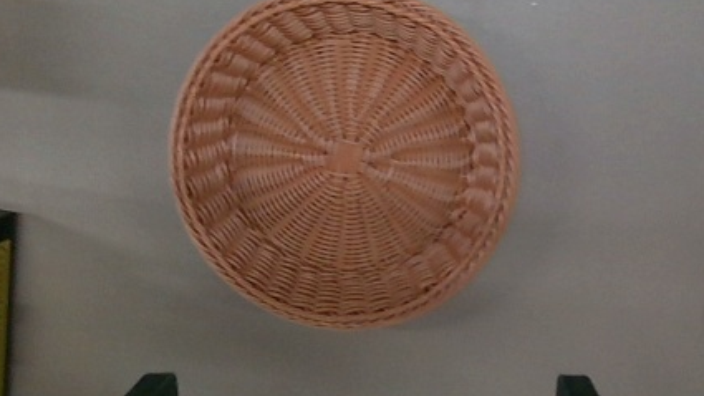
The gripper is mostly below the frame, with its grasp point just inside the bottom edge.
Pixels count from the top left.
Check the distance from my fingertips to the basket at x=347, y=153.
My estimate: 16.7in.

